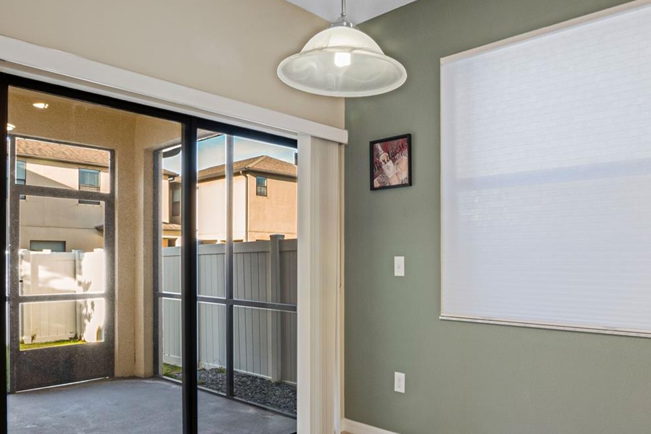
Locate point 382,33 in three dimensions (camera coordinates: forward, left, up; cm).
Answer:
(346, -38, 115)

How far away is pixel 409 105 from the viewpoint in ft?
10.6

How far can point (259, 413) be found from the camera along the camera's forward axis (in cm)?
324

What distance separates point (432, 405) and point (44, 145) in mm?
2351

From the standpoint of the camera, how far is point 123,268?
2669mm

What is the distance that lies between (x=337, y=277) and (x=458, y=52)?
152 cm

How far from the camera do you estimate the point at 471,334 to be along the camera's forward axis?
285 cm

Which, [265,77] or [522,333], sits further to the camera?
[265,77]

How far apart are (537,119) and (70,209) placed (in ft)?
7.38

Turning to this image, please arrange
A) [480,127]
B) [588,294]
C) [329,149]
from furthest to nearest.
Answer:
1. [329,149]
2. [480,127]
3. [588,294]

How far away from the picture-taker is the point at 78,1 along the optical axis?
99.0 inches

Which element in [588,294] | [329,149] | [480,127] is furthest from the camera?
[329,149]

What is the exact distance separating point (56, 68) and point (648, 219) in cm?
258

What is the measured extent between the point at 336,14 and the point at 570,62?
1.56 meters

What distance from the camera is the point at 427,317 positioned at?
3.06m

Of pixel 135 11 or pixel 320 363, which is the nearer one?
pixel 135 11

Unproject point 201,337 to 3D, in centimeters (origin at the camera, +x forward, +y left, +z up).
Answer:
(297, 67, -66)

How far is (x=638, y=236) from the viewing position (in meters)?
2.26

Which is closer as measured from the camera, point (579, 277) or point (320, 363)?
point (579, 277)

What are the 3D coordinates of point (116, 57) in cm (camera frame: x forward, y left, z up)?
(261, 93, 71)

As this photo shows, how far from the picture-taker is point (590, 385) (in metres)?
2.36

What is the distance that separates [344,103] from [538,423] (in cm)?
227

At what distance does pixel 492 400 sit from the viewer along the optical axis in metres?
2.72
